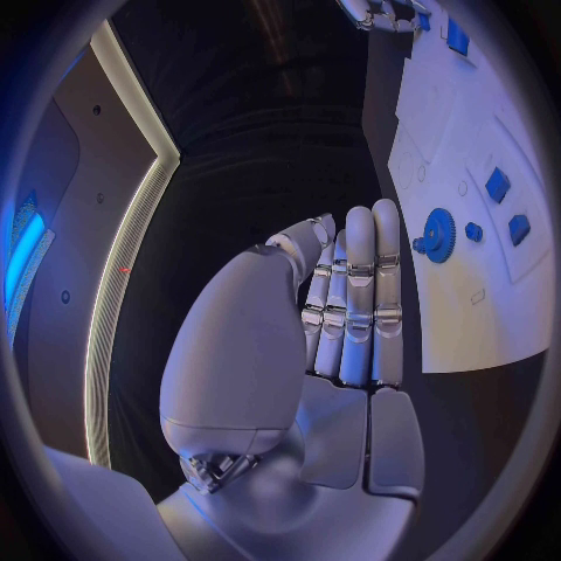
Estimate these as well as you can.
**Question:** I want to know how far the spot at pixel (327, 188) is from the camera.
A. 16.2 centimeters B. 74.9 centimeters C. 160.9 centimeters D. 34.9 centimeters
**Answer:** B

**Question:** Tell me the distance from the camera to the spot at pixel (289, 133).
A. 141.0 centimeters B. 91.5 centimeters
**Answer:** B

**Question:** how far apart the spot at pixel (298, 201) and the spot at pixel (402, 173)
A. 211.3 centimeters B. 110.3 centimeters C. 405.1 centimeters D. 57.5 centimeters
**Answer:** D

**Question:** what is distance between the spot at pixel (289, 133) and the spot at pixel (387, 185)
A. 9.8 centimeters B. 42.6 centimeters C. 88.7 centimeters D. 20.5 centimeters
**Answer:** C

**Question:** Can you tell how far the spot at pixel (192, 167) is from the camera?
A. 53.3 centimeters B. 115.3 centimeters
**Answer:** B

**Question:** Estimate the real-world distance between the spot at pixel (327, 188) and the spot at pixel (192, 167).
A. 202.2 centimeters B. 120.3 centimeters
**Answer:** B

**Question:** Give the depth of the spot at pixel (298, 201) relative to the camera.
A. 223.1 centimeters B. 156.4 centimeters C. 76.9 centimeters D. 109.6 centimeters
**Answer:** C

